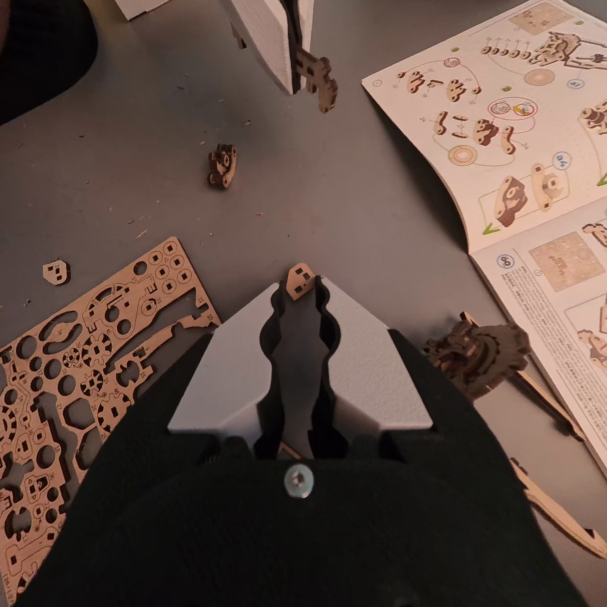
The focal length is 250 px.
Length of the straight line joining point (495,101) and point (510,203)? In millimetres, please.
69 millimetres
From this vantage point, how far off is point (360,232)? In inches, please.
6.4 inches
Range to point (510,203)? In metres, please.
0.142 metres
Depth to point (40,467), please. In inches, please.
6.2 inches
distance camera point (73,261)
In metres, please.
0.188 metres
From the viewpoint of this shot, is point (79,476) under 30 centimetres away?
Yes
